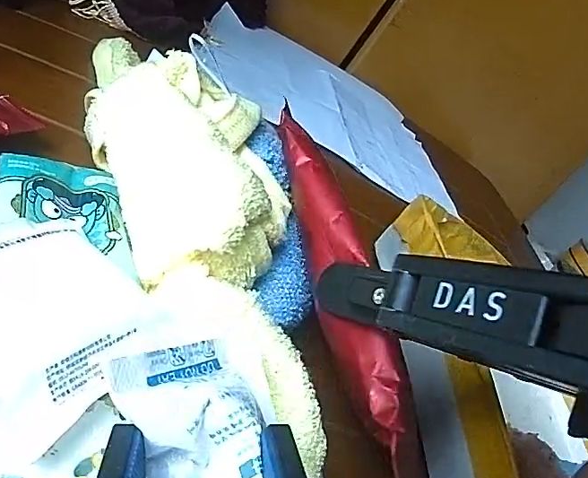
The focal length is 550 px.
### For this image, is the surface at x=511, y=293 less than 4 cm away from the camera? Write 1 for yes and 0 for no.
0

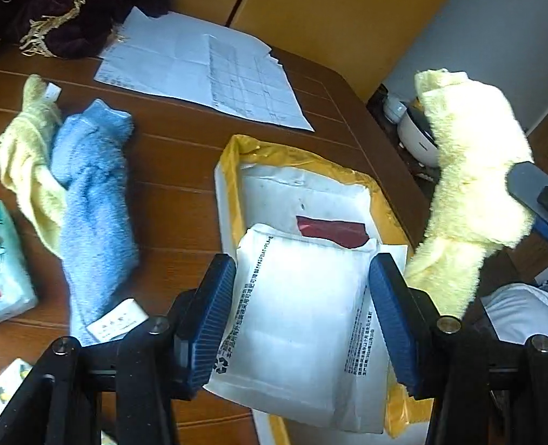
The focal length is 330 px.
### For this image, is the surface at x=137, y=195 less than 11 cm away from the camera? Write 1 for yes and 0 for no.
0

